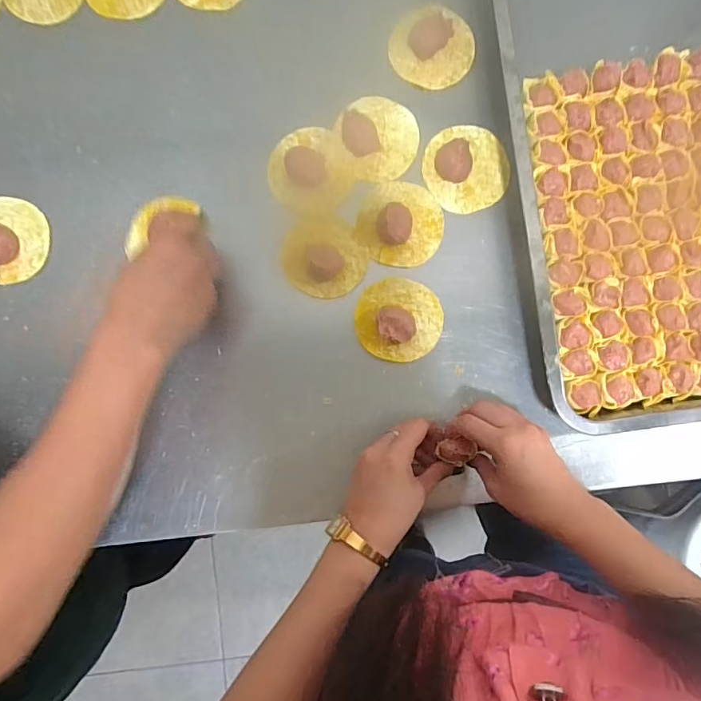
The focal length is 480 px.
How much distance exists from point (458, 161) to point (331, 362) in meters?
0.223

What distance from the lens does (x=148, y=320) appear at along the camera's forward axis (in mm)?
392

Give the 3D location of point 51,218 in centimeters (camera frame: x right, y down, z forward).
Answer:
(-28.5, -12.1, 51.6)

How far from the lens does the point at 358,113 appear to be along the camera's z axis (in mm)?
502

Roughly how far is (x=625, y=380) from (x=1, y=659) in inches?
20.09

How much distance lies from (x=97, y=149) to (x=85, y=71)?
2.98 inches

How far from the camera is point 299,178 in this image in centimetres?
50.3

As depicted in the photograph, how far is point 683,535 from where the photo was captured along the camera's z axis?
2.299 feet

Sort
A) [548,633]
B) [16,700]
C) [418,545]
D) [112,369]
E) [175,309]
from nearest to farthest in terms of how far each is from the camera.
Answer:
1. [548,633]
2. [112,369]
3. [175,309]
4. [16,700]
5. [418,545]

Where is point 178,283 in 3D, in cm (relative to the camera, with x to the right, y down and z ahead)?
(-13.6, -4.9, 41.5)

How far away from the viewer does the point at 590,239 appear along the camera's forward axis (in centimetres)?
44.5

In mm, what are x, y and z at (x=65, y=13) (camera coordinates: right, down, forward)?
(-275, -323, 550)

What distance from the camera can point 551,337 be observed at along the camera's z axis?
41.3 centimetres

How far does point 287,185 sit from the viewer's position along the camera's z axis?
50.4 centimetres

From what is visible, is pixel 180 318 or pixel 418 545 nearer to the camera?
pixel 180 318

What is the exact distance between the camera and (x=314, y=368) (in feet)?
1.558

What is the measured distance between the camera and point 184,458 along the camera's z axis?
468 millimetres

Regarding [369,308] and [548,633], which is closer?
[548,633]

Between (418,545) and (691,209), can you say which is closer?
(691,209)

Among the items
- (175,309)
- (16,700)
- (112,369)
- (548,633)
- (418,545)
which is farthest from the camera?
(418,545)

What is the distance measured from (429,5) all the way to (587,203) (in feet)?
0.811

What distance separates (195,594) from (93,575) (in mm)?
690

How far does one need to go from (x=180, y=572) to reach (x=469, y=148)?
113.9 cm
